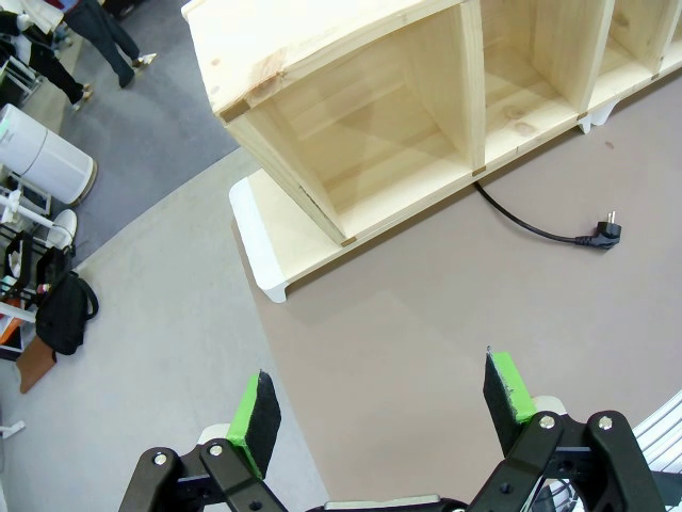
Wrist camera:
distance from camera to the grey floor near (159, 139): 198 cm
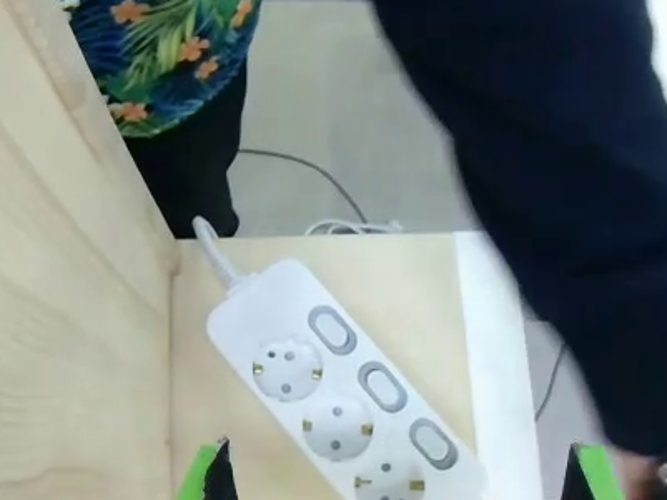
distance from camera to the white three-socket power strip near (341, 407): 32 cm
